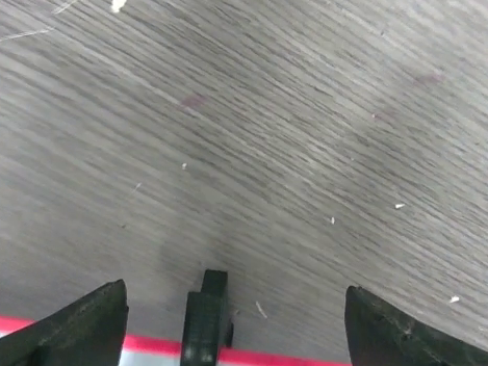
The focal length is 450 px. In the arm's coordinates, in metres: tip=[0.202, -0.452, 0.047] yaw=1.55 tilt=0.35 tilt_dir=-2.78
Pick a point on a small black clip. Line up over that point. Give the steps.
Small black clip: at (207, 335)
Going straight down, the gripper lands at: (245, 247)
Gap right in the image: about -0.010 m
Gap up in the image: about -0.019 m
Image right, in the arm's axes = (cos(yaw), sin(yaw)) = (cos(1.55), sin(1.55)) = (0.021, 1.000)
Image up, in the arm's axes = (-sin(yaw), cos(yaw)) = (-1.000, 0.021)
Move = gap right * image right + gap up * image up = -0.010 * (0.021, 1.000) + (-0.019) * (-1.000, 0.021) = (0.019, -0.010) m
Target = tip + move = (0.202, -0.452) + (0.019, -0.010) = (0.221, -0.462) m
Length of the move = sqrt(0.019^2 + (-0.010)^2) = 0.021 m
Already lined up (within 0.02 m)? 0.021 >= 0.02, so no
